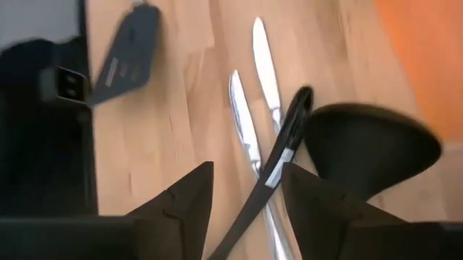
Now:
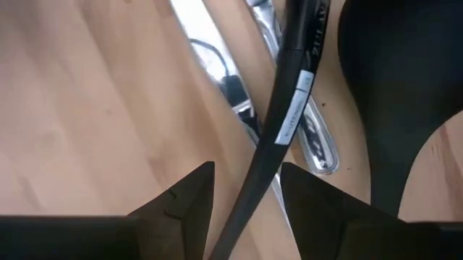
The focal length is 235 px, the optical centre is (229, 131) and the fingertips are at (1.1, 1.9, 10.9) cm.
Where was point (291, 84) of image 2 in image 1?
[277, 153]
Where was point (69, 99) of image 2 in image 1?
[167, 136]
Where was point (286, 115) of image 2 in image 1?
[274, 169]
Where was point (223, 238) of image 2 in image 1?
[225, 241]
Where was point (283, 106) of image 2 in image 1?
[272, 164]
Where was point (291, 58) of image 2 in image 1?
[281, 139]
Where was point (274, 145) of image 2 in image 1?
[264, 185]
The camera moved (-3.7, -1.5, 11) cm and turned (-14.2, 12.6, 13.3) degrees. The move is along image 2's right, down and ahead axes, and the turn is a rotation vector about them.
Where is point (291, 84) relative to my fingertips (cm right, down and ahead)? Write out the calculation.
In image 1: (277, 153)
Lens distortion: small
Corrected for the turn = (277, 153) rotated by (14.2, -12.6, -13.3) degrees = (222, 89)
Disparity in x = 222 − 291 = -69 px
Pixels from centre = 222 − 229 = -7 px
Depth = (focal length × move right − pixels from centre × move ahead) / disparity = (235 × (-3.7) − (-7) × 11) / (-69) = (-869.5 − (-77)) / (-69) = -792.5 / (-69) = 11.5 cm
Right of the camera = (x − centre x) × depth / focal length = (291 − 229) × 11.5 / 235 = 3.0 cm
Down from the camera = (y − centre y) × depth / focal length = (84 − 131) × 11.5 / 235 = -2.3 cm
From the fingertips = (right, down, depth) − fingertips = (3.0, -2.3, 11.5) − (1.1, 1.9, 10.9) = (1.9, -4.2, 0.6) cm
Would the fingertips close on that exact spot? no
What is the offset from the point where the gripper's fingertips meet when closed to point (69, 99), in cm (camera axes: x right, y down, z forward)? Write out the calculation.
In image 1: (167, 136)
Lens distortion: small
Corrected for the turn = (167, 136) rotated by (14.2, -12.6, -13.3) degrees = (102, 97)
Disparity in x = 102 − 69 = 33 px
Pixels from centre = 102 − 229 = -127 px
Depth = (focal length × move right − pixels from centre × move ahead) / disparity = (235 × (-3.7) − (-127) × 11) / 33 = (-869.5 − (-1397)) / 33 = 527.5 / 33 = 16.0 cm
Right of the camera = (x − centre x) × depth / focal length = (69 − 229) × 16.0 / 235 = -10.9 cm
Down from the camera = (y − centre y) × depth / focal length = (99 − 131) × 16.0 / 235 = -2.2 cm
From the fingertips = (right, down, depth) − fingertips = (-10.9, -2.2, 16.0) − (1.1, 1.9, 10.9) = (-12.0, -4.1, 5.1) cm
Would the fingertips close on that exact spot? no
